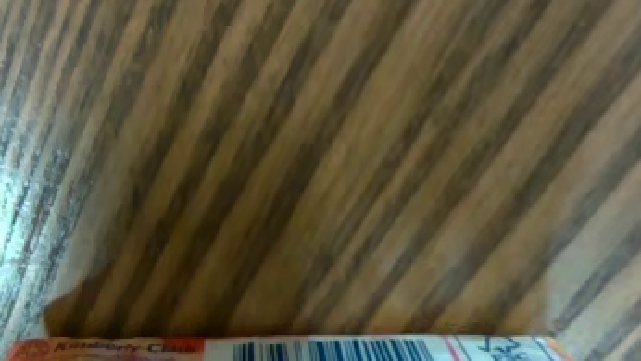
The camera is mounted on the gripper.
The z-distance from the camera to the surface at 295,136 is 0.073 m.
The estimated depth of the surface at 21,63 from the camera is 0.068 m.
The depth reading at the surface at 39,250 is 0.077 m.
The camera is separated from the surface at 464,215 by 0.079 m.
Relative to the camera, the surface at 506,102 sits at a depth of 0.073 m.
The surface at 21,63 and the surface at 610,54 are 0.067 m apart.
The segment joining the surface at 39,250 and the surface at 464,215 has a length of 0.056 m.
